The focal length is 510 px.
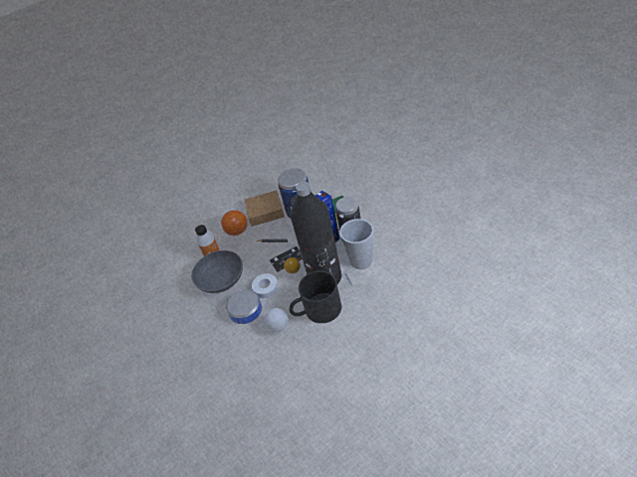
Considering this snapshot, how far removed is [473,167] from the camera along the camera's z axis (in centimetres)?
151.3

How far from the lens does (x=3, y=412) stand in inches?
47.06

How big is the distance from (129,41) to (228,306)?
77.00 inches

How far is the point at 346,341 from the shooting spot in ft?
3.851

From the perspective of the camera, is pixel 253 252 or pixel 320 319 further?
pixel 253 252

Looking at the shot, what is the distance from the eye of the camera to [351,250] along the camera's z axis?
1256mm

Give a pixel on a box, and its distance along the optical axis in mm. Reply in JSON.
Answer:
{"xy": [264, 208], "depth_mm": 1491}

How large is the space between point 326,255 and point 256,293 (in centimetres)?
21.4

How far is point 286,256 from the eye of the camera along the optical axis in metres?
1.388

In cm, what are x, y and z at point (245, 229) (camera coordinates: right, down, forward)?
(-21.0, -2.7, 146.1)

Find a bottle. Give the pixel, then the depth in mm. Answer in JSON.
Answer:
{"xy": [205, 240], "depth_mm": 1367}

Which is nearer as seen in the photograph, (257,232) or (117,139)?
(257,232)

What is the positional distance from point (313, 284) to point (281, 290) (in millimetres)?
108

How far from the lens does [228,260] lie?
1392mm

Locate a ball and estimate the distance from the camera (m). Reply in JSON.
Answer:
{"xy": [276, 320], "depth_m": 1.185}

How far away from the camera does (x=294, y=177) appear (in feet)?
4.621

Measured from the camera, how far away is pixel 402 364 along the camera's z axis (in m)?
1.111

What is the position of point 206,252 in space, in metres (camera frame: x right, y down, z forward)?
(-0.307, 0.040, 1.395)

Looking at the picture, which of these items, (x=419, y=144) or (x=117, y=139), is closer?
(x=419, y=144)

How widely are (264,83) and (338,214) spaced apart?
99.2 cm
